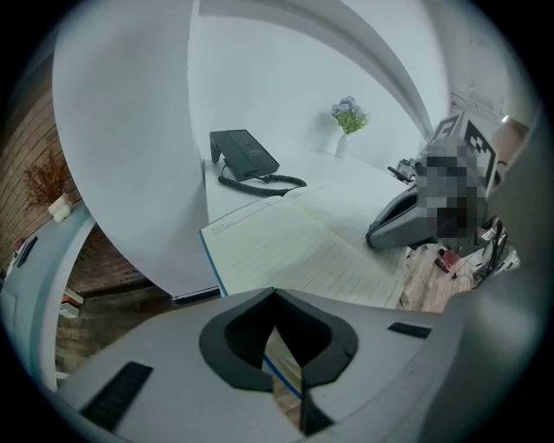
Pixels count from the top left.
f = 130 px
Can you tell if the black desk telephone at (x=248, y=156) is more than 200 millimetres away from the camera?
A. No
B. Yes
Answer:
B.
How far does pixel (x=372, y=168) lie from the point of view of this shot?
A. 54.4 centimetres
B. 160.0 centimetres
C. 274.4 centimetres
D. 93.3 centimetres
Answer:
A.
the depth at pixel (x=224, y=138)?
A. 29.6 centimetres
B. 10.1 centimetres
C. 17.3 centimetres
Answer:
A.
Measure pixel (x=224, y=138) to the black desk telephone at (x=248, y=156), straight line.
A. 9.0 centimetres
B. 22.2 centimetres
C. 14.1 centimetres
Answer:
A.
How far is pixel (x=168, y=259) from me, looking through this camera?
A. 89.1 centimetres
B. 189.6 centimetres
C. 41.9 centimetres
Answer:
C.
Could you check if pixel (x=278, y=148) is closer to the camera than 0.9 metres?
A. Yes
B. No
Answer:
A.
